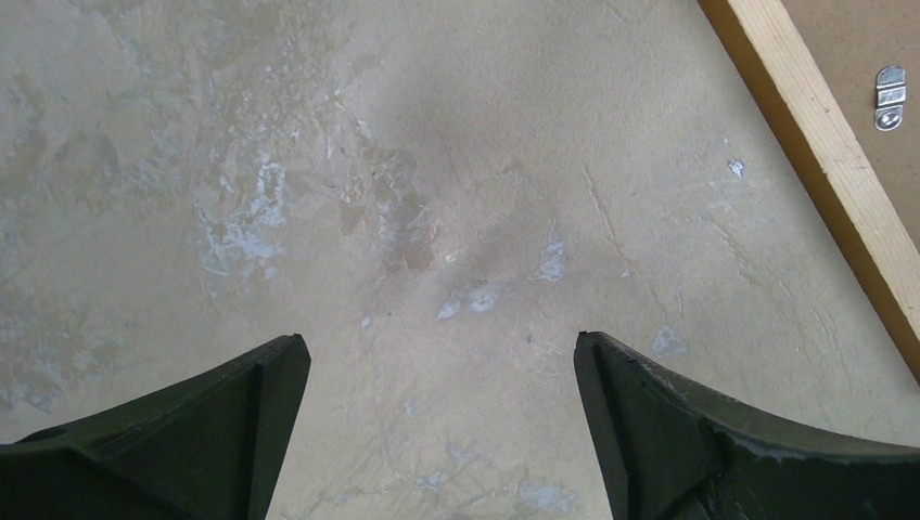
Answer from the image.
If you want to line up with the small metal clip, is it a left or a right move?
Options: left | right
right
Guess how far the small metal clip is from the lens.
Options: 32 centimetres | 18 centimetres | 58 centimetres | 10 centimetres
18 centimetres
